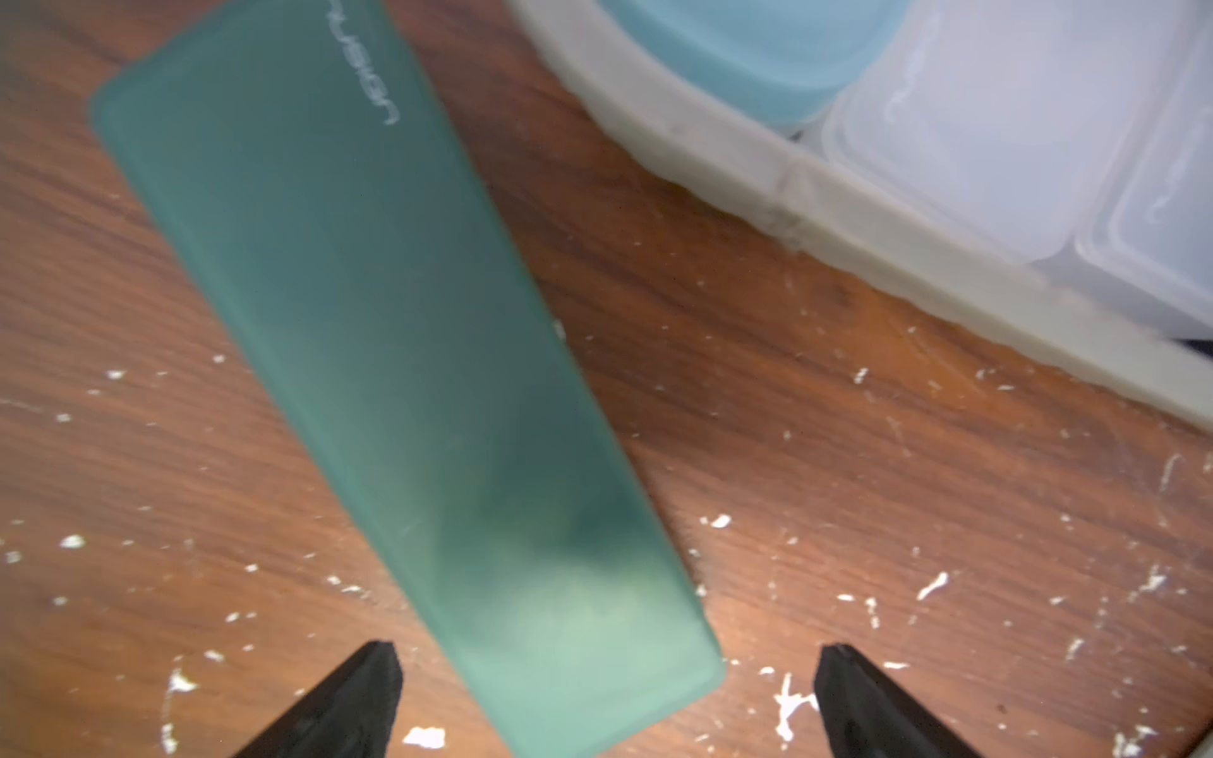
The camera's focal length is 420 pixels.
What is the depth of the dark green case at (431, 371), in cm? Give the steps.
True size ≈ 6.9 cm
Endpoints: (310, 450), (541, 301)
Size in pixels = √((541 − 310)² + (450 − 301)²) = 275 px
Depth = focal length × true size ÷ size in pixels = 420 × 6.9 ÷ 275 = 10.5 cm
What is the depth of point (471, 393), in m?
0.108
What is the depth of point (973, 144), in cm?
11.5
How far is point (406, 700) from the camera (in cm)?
14.7
